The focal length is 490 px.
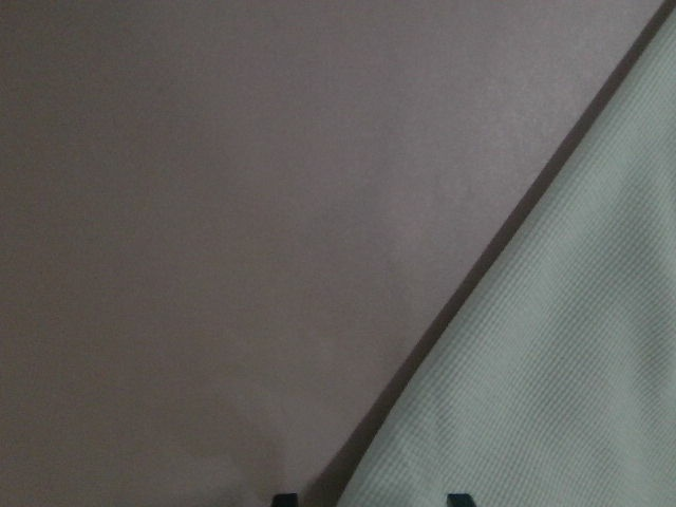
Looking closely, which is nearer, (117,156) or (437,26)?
(117,156)

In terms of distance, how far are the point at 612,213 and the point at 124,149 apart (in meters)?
0.178

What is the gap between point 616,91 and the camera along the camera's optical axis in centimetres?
19.7

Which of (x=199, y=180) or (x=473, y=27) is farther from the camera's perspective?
(x=473, y=27)

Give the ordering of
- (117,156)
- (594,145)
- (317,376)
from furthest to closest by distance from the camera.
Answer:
(594,145) → (317,376) → (117,156)

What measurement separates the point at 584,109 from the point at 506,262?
7.0 centimetres

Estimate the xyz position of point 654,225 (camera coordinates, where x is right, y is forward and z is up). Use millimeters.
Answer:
(129, 200, 13)

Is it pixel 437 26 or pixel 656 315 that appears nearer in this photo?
pixel 437 26

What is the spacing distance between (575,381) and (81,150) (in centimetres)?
18.8

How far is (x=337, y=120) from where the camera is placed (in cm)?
16.2

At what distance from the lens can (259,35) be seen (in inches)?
6.00

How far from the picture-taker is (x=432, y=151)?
173 mm

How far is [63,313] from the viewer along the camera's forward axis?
0.140 meters

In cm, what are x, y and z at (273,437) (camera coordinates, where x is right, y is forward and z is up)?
(-2.2, 16.2, -6.0)

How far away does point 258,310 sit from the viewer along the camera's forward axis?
0.516ft

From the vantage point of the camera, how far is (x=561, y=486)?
0.618ft

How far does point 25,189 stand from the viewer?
5.30 inches

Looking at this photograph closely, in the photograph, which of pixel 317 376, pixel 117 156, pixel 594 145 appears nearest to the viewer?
pixel 117 156

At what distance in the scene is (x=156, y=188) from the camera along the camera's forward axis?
0.146 meters

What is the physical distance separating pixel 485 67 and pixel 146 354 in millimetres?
150

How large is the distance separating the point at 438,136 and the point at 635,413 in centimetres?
13.8

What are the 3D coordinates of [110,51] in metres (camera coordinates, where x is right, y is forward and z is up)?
(-0.065, 0.140, 0.058)

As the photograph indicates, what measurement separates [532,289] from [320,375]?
85 millimetres
